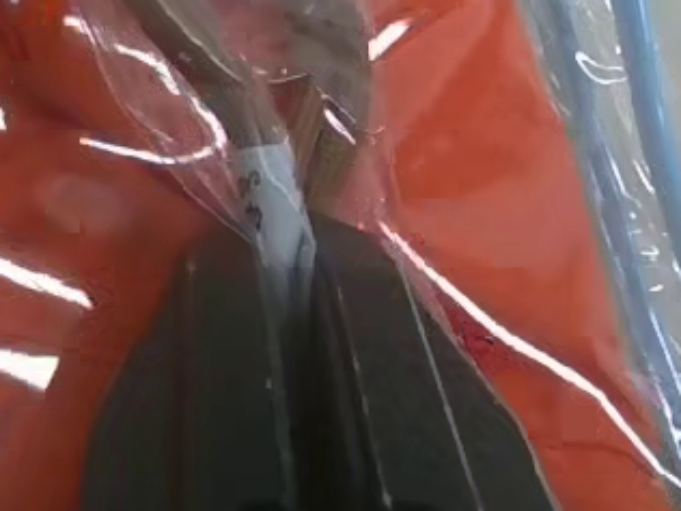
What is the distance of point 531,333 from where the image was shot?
4.50 inches

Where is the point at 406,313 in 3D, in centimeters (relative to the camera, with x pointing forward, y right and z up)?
(7.5, 0.5, -0.5)

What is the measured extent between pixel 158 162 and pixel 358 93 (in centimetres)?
3.2

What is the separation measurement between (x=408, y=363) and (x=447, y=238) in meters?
0.05

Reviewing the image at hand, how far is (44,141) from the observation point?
98 millimetres

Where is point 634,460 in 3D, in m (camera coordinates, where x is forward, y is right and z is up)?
(0.112, 0.035, -0.025)

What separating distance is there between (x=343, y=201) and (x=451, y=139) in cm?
2.5

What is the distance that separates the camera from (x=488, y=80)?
134 mm

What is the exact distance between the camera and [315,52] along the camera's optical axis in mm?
114

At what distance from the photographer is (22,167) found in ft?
0.31

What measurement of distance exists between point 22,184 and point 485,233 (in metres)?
0.06

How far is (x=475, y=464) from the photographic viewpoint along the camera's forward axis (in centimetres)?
6.4

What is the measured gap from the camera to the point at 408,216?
115 mm

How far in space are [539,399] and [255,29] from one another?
5.9 centimetres

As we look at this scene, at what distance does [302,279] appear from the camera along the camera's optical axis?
85 millimetres

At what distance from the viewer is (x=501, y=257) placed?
118mm

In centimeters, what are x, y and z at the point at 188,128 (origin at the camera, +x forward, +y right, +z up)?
(9.8, -1.8, 1.5)
